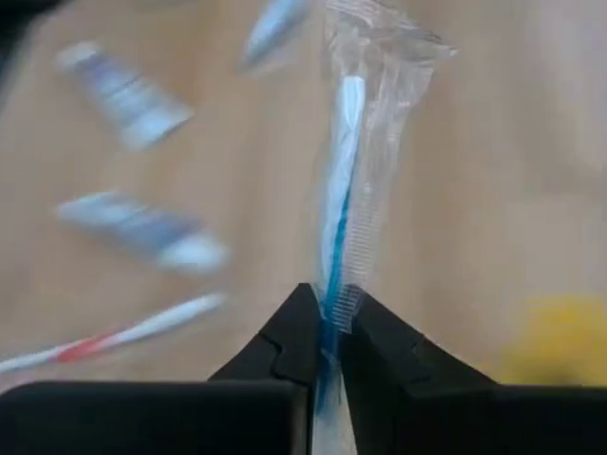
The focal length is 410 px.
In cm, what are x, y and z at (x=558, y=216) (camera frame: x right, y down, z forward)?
(16.5, -0.7, 26.8)

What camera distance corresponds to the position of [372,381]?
7.2cm

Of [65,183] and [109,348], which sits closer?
[109,348]

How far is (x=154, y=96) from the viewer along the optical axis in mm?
309

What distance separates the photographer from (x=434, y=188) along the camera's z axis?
276 millimetres

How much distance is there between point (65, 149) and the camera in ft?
0.948

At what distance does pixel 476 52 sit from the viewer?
329 millimetres

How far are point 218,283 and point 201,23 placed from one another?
0.230 metres

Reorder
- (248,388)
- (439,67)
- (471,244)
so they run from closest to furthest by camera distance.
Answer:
(248,388) < (471,244) < (439,67)

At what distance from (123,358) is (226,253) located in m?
0.084

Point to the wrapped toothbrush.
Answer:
(330, 303)

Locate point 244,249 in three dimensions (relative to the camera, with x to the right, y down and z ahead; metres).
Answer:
(-0.037, 0.014, 0.257)

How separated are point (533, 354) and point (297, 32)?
0.948ft

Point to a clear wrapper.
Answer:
(343, 164)

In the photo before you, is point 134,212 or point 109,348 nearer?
point 109,348

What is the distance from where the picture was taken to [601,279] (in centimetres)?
25.0

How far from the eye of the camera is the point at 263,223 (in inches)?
10.43

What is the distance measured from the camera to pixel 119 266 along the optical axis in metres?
0.252
